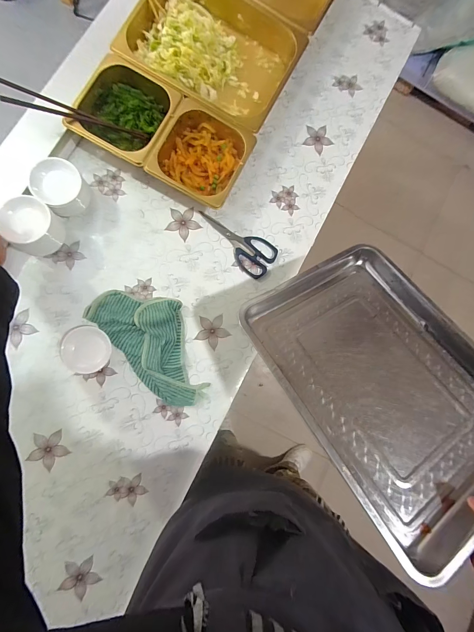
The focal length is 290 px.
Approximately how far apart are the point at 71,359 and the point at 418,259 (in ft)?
5.743

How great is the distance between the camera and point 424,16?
146.8 centimetres

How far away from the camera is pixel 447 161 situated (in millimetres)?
1780

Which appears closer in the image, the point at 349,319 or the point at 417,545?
the point at 417,545

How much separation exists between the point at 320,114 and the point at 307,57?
141 millimetres

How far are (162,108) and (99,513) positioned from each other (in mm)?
803

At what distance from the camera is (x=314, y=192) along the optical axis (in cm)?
65.4

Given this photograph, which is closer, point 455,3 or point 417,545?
point 417,545

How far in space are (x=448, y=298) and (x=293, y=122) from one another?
58.03 inches

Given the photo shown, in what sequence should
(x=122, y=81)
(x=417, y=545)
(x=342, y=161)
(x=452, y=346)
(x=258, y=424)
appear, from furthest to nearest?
(x=258, y=424), (x=342, y=161), (x=122, y=81), (x=452, y=346), (x=417, y=545)

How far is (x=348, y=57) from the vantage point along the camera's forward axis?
2.314ft

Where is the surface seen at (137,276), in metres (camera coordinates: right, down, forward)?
(-0.201, -0.079, 0.580)

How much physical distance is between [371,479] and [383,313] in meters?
0.285

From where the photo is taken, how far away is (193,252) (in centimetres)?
60.2

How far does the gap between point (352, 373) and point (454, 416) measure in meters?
0.174

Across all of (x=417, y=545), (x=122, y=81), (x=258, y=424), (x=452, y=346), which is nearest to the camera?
(x=417, y=545)

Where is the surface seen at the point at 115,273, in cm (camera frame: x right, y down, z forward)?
(-24.5, -8.5, 57.7)

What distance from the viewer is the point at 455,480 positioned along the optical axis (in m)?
0.427

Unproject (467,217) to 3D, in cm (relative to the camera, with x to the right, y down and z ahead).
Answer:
(136.8, -58.7, 170.7)

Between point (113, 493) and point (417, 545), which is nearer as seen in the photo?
point (417, 545)

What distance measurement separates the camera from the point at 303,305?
0.532 metres

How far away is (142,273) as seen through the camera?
1.910 ft

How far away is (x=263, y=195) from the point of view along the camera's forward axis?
2.086 ft
